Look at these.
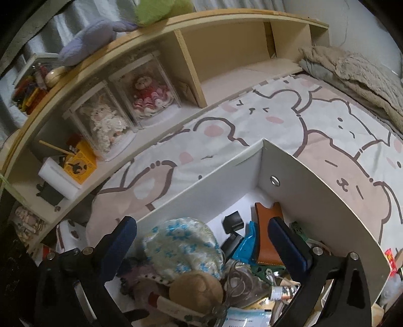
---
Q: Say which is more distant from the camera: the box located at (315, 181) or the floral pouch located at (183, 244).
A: the floral pouch
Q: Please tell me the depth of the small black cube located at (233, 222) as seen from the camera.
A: about 22.2 centimeters
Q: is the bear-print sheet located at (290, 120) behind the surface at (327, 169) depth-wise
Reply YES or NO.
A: YES
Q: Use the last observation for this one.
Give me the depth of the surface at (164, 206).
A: about 16.0 centimeters
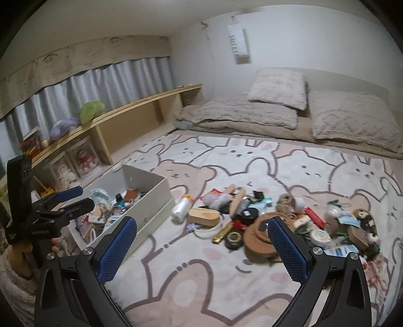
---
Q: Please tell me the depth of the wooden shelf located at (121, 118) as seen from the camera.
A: about 98.8 centimeters
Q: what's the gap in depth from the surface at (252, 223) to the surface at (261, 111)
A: about 47.2 centimeters
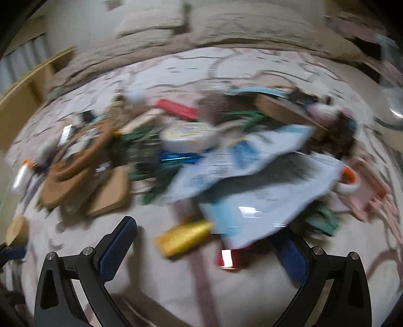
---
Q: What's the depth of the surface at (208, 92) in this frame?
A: about 16.4 centimeters
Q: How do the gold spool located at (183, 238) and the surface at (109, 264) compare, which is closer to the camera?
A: the surface at (109, 264)
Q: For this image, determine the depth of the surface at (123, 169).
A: about 13.1 centimeters
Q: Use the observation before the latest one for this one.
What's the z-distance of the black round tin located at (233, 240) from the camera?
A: about 32.7 centimeters
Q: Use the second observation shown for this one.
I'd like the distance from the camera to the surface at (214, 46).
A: about 100.0 centimeters
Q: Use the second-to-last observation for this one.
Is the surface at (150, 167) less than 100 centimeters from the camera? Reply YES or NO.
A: YES
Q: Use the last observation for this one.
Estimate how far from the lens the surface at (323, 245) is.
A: about 8.1 centimeters
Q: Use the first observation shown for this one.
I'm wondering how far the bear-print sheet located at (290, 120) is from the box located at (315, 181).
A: about 28.3 centimeters
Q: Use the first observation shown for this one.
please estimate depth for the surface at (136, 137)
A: about 44.2 centimeters
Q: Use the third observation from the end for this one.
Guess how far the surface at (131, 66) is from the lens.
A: about 30.2 centimeters
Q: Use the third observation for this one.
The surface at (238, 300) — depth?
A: about 7.2 centimeters
